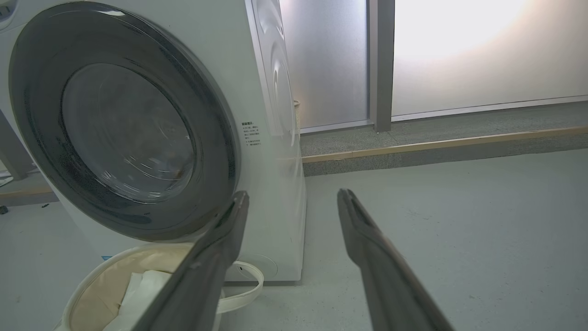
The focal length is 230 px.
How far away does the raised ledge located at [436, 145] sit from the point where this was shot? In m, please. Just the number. 1.081
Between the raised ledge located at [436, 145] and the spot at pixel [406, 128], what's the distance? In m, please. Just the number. 0.210
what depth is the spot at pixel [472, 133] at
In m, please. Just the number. 1.091
